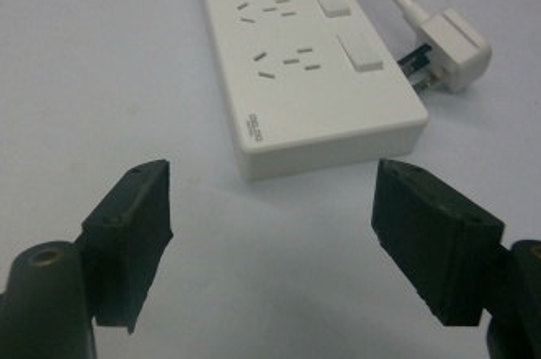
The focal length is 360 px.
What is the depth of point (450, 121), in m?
0.185
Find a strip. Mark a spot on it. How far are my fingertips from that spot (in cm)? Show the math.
Where the fingertips would meet: pixel (267, 183), depth ≈ 11.2 cm
Strip: pixel (311, 72), depth ≈ 17.1 cm
Forward = object depth - fingertip depth = 17.1 - 11.2 = 5.9 cm
Right of the fingertips ≈ 2.6 cm
Down from the fingertips ≈ -5.0 cm
Distance = sqrt(forward^2 + right^2 + down^2) = sqrt(5.9^2 + 2.6^2 + (-5.0)^2) = 8.2 cm
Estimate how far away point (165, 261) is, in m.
0.147
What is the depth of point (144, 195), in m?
0.078
